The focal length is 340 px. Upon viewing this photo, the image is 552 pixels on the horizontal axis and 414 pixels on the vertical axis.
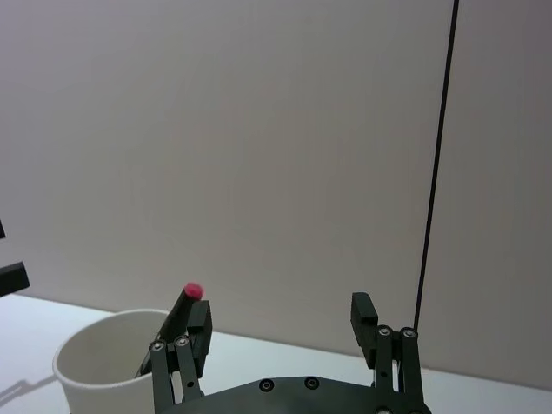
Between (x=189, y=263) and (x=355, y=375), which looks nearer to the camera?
(x=355, y=375)

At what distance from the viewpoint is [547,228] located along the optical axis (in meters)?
0.311

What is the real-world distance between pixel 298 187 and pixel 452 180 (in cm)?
14.9

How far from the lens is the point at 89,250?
1.552ft

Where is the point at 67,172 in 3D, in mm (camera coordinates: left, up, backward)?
(276, 46, -448)

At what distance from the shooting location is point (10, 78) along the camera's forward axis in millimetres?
431

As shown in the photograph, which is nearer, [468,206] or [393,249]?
[468,206]

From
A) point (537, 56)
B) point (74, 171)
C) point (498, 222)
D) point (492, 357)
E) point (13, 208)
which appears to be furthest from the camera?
point (13, 208)

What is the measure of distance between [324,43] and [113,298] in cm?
42.9

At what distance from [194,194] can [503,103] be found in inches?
12.67

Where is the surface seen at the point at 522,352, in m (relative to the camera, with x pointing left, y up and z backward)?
(-0.250, -0.148, -0.347)

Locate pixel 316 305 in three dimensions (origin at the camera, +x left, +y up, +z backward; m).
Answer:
(-0.048, -0.115, -0.398)

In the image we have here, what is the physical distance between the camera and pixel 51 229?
0.481 m

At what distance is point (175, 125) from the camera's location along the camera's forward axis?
388 millimetres

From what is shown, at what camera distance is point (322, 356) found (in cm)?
40.1

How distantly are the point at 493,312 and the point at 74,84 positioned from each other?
1.751 ft

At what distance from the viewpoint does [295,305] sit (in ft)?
1.333

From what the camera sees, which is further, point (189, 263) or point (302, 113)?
point (189, 263)

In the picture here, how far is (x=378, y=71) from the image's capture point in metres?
0.316

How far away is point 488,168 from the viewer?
1.021 ft

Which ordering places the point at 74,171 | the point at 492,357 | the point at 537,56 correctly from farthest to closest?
the point at 74,171, the point at 492,357, the point at 537,56

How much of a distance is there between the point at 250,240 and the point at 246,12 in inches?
9.42

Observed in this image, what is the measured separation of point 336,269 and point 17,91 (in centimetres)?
45.8
